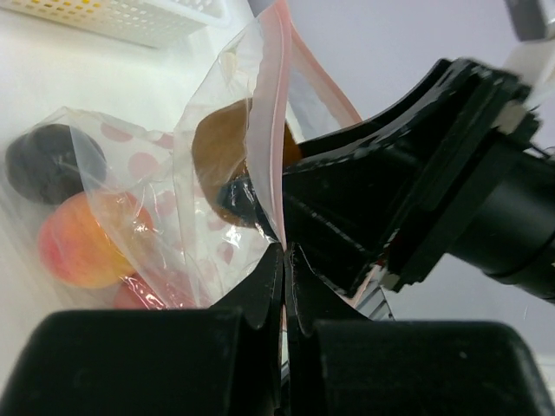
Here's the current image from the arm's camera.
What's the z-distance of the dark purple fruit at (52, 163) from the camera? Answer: The distance from the camera to the dark purple fruit at (52, 163) is 28.7cm.
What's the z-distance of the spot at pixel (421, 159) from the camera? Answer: The distance from the camera to the spot at pixel (421, 159) is 12.1cm.
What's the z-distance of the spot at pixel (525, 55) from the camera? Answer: The distance from the camera to the spot at pixel (525, 55) is 12.6cm.
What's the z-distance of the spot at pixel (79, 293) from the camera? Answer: The distance from the camera to the spot at pixel (79, 293) is 28.0cm.
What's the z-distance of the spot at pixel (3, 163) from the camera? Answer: The distance from the camera to the spot at pixel (3, 163) is 27.3cm.
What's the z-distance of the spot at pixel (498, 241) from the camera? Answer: The distance from the camera to the spot at pixel (498, 241) is 13.6cm.
